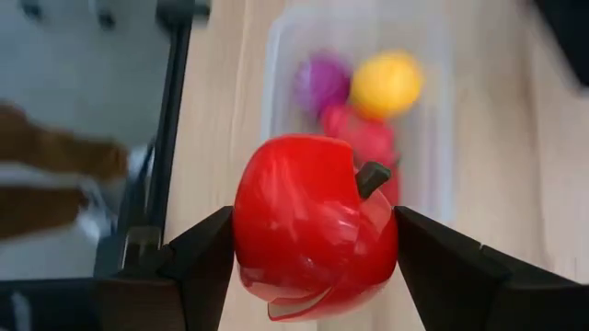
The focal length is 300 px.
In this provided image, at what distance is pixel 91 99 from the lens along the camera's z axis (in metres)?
1.188

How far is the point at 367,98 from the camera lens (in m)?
0.219

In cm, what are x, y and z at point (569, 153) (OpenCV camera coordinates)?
(23.9, -1.3, 25.5)

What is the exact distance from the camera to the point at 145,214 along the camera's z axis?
0.267 m

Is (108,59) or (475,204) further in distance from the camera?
(108,59)

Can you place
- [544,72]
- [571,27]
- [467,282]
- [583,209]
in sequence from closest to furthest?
[467,282] < [571,27] < [583,209] < [544,72]

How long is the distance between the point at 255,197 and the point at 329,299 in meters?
0.039

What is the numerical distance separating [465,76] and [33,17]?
175.4 cm

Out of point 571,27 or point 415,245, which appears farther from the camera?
point 571,27

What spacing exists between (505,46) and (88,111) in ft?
4.464

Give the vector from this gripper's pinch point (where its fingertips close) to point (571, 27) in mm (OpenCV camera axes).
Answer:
(147, -98, 58)

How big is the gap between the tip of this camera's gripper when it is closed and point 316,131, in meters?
0.184

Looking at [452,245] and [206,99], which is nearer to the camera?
[452,245]

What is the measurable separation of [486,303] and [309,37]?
0.291 metres

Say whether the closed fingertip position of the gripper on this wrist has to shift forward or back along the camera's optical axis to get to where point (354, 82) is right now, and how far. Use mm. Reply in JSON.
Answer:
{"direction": "forward", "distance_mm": 117}

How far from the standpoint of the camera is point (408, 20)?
0.294 meters

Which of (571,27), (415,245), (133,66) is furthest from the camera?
(133,66)

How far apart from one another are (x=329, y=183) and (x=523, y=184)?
0.821ft

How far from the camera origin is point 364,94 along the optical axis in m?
0.218

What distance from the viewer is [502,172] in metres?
0.258

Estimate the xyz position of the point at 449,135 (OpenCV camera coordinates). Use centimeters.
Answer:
(14.2, -2.9, 26.9)

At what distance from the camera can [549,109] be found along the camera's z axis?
10.36 inches

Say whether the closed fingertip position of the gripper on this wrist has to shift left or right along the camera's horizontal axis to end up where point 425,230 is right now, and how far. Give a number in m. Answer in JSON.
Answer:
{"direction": "right", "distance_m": 0.028}

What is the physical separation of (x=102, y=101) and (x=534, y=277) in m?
1.408

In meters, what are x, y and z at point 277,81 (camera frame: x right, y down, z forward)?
(-0.015, -0.087, 0.299)

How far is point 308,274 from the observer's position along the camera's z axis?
0.290 feet

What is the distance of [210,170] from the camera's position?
11.39 inches
